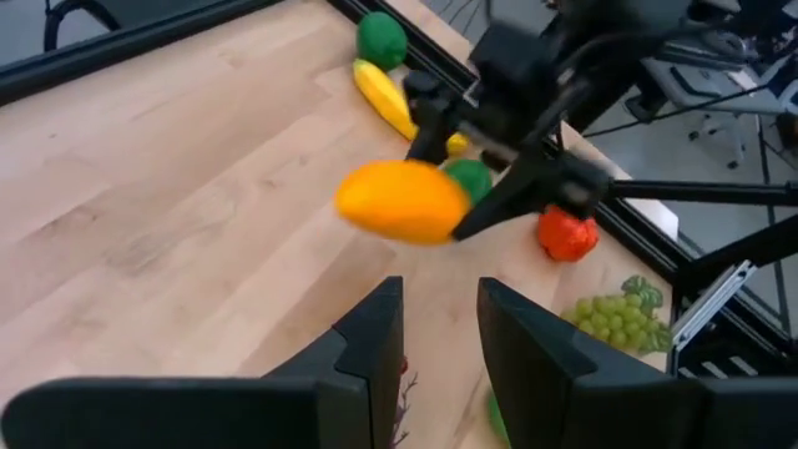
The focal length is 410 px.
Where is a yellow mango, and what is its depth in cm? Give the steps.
Location: (400, 200)
Opposite edges: (395, 238), (410, 161)
Size in pixels = √((410 - 395)² + (238 - 161)²) = 78 px
True size ≈ 5.4 cm
Depth = focal length × true size / size in pixels = 410 × 5.4 / 78 = 28.4 cm
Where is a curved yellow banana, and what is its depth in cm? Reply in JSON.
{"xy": [378, 87], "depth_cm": 51.6}
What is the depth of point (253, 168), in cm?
41.4
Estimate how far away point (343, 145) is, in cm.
48.0
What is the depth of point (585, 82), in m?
0.310
